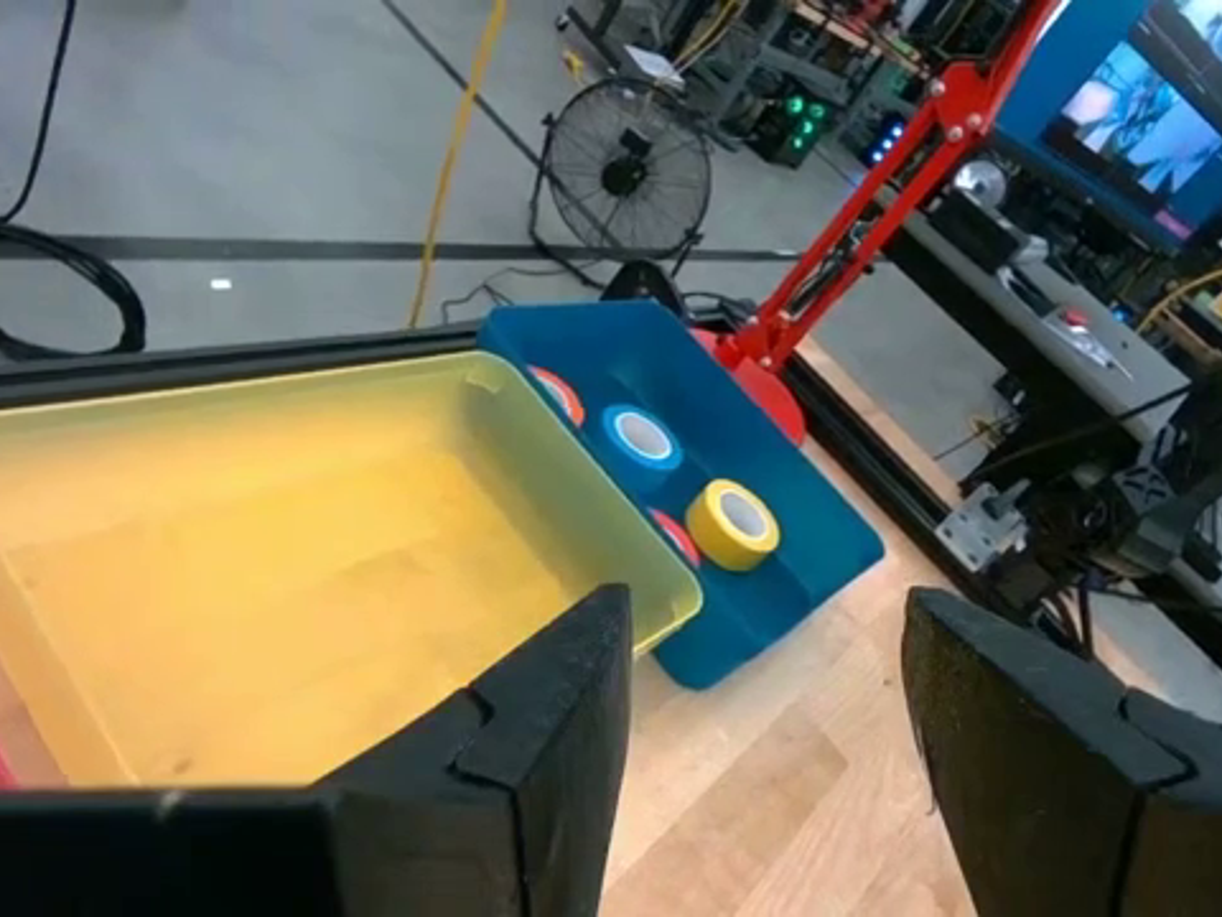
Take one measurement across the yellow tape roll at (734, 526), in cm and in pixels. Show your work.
Real size ≈ 5.9 cm
Edges: (701, 496), (764, 559)
Apparent size = √((764 − 701)² + (559 − 496)²) = 89 px
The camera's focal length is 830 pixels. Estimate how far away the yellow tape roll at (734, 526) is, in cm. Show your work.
Distance from the camera = focal length × real size / apparent size = 830 × 5.9 / 89 = 55.0 cm
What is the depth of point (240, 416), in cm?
35.3
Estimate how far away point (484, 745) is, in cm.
6.4
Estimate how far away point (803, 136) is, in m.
4.667
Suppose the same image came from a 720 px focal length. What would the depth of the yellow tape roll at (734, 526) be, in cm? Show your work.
Distance from the camera = focal length × real size / apparent size = 720 × 5.9 / 89 = 47.7 cm
